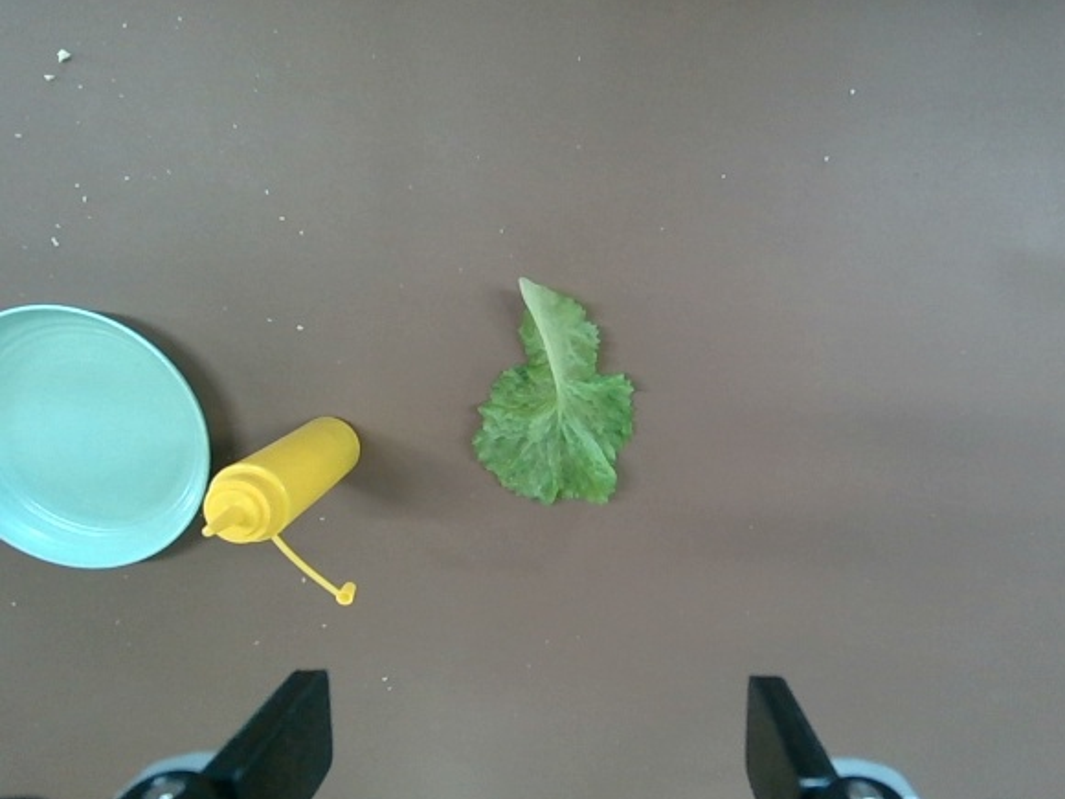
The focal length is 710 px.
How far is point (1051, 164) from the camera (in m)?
0.497
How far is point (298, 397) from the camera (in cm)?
53.2
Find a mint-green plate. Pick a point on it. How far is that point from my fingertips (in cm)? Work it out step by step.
Where the fingertips would meet: pixel (545, 692), depth ≈ 16.4 cm
Mint-green plate: pixel (103, 434), depth ≈ 53.2 cm
Forward = object depth − fingertip depth = 53.2 − 16.4 = 36.8 cm
Right of the fingertips ≈ -35.8 cm
Down from the fingertips ≈ -5.9 cm
Distance = √(forward² + right² + down²) = √(36.8² + (-35.8)² + (-5.9)²) = 51.7 cm
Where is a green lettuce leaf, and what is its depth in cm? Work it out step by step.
Location: (557, 419)
Edge pixels: (531, 497), (588, 320)
Span in pixels = √((588 − 531)² + (497 − 320)²) = 186 px
Actual span ≈ 14.0 cm
Depth = focal length × actual span / span in pixels = 710 × 14.0 / 186 = 53.4 cm
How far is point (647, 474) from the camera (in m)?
0.549
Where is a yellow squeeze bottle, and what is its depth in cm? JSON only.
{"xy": [267, 489], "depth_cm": 40.1}
